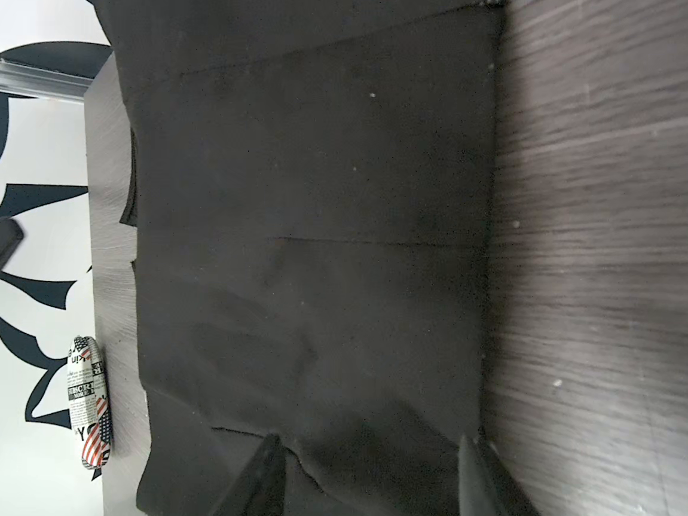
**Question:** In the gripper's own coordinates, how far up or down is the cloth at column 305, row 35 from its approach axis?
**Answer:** 0.078 metres up

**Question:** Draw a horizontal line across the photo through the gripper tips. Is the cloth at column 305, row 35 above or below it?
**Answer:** Above

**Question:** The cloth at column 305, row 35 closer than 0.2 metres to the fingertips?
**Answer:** Yes

